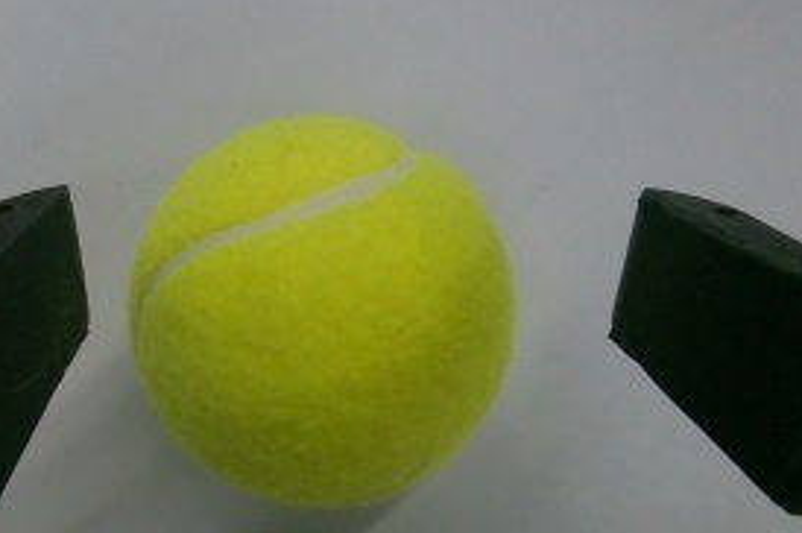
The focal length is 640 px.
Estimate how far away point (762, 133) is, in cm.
17.1
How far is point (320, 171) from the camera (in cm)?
9.0
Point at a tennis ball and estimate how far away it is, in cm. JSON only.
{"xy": [320, 285], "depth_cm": 8.4}
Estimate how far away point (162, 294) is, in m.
0.092
